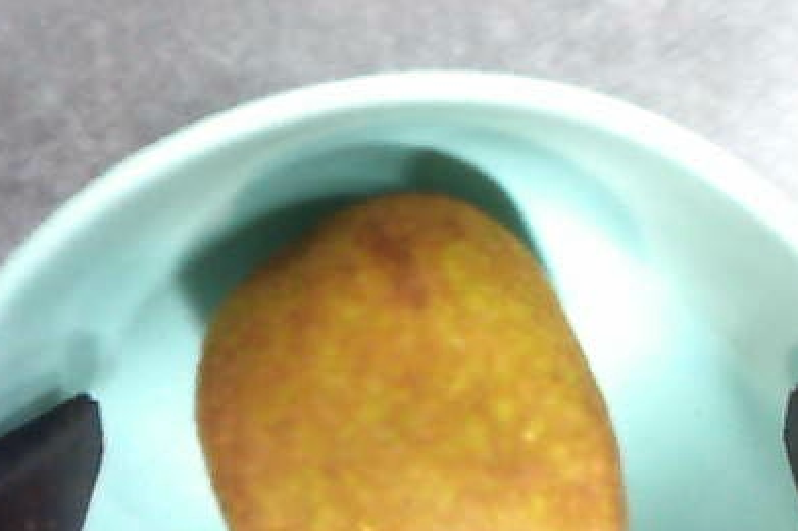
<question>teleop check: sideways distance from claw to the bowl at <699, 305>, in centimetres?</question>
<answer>My estimate is 4.1 centimetres to the right.</answer>
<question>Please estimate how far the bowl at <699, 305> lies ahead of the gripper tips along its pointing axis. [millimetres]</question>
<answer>Roughly 35 millimetres.</answer>
